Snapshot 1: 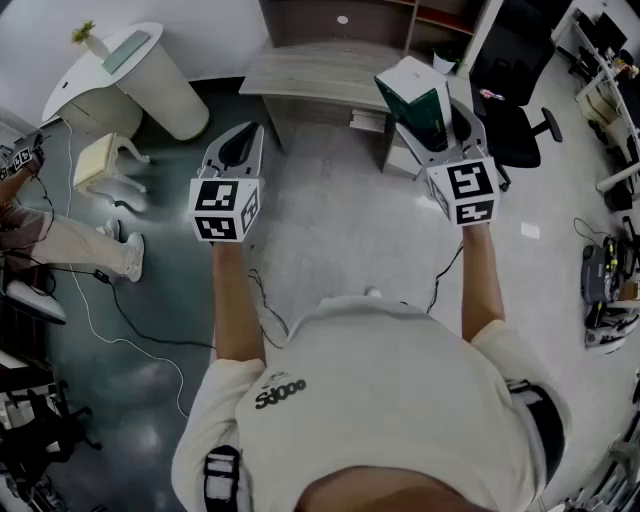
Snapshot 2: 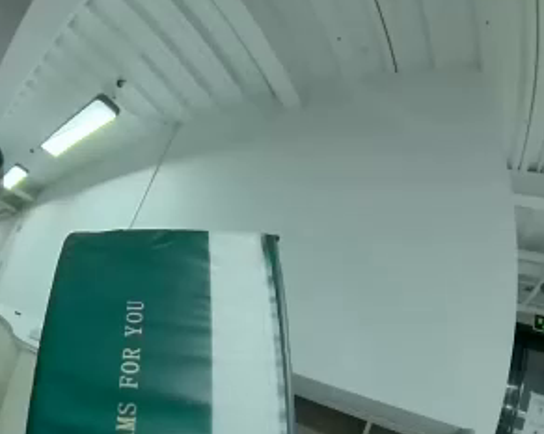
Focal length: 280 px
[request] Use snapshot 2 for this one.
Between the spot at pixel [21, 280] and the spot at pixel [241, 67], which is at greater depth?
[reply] The spot at pixel [21, 280].
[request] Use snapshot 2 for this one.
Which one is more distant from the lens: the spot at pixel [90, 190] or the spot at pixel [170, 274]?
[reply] The spot at pixel [90, 190].
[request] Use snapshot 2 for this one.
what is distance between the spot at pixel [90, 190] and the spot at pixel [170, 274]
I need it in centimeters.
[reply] 303 cm.
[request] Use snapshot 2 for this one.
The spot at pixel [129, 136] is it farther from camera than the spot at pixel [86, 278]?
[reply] Yes.
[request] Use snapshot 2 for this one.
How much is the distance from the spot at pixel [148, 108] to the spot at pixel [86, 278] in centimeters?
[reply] 243 cm.
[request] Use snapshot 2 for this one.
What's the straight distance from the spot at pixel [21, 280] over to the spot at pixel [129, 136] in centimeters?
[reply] 222 cm.
